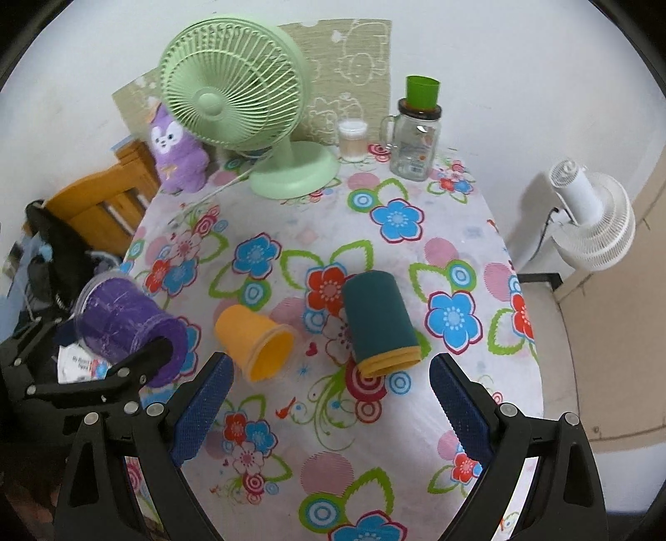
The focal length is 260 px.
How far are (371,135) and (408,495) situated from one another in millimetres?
617

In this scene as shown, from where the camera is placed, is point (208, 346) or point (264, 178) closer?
point (208, 346)

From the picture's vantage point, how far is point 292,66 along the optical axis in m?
0.198

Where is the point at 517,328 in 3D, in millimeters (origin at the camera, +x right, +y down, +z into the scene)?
(252, 59, 277)

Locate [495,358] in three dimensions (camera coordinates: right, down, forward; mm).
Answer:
(205, 92, 264)

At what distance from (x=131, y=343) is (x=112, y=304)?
1.26 inches

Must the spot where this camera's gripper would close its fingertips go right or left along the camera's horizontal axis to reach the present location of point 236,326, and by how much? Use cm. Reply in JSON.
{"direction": "left", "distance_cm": 10.0}

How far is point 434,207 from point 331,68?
32.4cm

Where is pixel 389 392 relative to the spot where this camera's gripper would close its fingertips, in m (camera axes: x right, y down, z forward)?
(0.064, 0.083, 0.133)

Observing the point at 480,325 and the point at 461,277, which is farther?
the point at 461,277

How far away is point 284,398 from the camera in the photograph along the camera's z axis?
26.9cm

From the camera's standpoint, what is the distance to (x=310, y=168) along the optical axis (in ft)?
1.409

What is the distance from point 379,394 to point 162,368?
8.57 inches

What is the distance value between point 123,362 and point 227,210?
0.381 metres

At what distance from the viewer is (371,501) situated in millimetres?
202

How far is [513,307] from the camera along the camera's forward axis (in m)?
0.292

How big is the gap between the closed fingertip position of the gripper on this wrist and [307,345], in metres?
0.175

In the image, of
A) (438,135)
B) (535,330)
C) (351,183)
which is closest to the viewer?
(438,135)

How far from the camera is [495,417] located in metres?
0.064

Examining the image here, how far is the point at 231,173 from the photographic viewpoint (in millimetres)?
484

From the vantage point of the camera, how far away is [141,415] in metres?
0.061

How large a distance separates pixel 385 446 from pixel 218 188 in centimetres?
52.7

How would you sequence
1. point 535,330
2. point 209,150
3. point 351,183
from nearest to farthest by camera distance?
1. point 351,183
2. point 209,150
3. point 535,330

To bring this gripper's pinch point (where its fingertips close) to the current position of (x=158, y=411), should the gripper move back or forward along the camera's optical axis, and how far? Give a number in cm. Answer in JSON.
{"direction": "back", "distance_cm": 6.4}

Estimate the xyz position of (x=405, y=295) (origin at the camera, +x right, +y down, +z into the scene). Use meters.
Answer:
(0.095, 0.014, 0.317)

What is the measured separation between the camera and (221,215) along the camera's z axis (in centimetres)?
42.3
